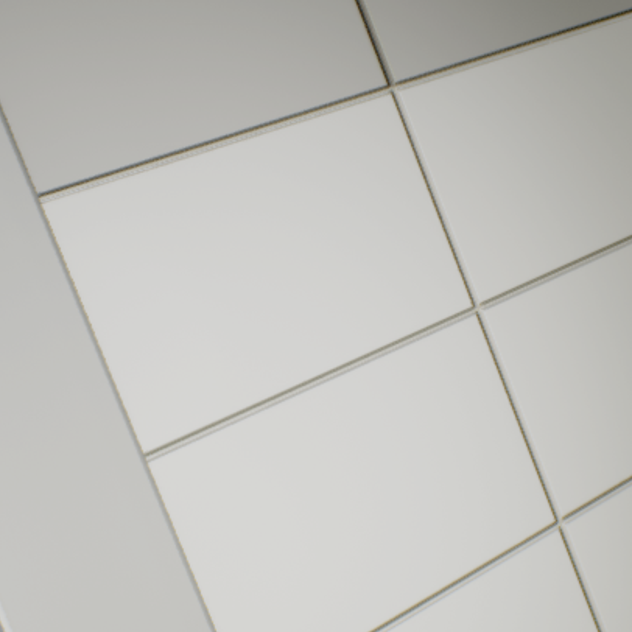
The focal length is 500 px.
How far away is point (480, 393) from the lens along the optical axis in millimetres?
1086

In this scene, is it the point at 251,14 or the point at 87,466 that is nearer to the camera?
the point at 87,466

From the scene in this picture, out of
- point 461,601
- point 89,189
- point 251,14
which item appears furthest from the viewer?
point 461,601

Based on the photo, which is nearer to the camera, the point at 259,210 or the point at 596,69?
the point at 259,210

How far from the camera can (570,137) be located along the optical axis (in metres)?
1.17

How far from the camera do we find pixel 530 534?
1.11 metres

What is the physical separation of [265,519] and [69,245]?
2.04 ft

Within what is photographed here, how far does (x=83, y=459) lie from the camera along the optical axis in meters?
0.83

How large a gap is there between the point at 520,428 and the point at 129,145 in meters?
0.99

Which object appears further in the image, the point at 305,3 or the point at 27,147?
the point at 305,3

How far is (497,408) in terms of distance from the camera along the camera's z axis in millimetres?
1096

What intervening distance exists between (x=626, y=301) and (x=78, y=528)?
124cm

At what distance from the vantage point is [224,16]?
0.95 meters

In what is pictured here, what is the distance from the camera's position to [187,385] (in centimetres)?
91

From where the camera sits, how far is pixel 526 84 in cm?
115

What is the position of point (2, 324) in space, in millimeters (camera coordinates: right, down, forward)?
(-524, 14, 796)

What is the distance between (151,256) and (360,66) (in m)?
0.58

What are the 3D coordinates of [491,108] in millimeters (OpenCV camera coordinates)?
(382, -461, 1118)

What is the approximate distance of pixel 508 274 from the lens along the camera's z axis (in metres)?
1.12

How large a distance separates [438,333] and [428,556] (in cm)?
45

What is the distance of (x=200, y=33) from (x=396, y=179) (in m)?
0.48

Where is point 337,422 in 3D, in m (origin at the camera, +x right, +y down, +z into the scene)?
(0.04, 0.21, 0.99)

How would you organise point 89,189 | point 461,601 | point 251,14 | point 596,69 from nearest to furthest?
point 89,189, point 251,14, point 461,601, point 596,69
